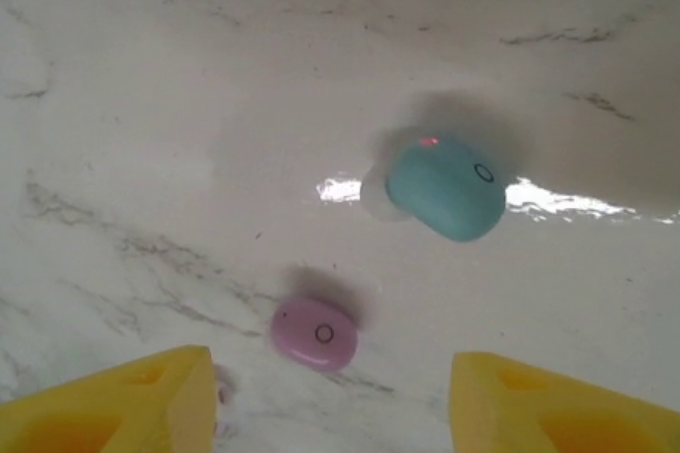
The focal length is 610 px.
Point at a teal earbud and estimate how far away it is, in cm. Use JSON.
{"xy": [447, 187], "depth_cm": 10.4}
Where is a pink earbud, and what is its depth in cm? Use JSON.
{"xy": [314, 331], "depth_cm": 14.0}
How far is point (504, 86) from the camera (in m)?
0.104
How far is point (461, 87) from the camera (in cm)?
10.8
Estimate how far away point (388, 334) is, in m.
0.145
